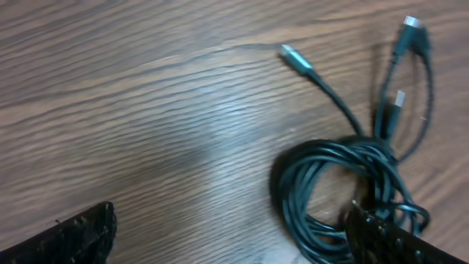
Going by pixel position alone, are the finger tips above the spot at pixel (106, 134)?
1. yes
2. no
2. no
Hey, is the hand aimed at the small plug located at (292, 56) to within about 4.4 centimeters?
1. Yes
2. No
2. No
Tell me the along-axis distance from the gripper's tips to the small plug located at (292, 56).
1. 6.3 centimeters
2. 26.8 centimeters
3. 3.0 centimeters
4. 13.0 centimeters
4. 13.0 centimeters
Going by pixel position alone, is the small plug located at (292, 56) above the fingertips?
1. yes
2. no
1. yes
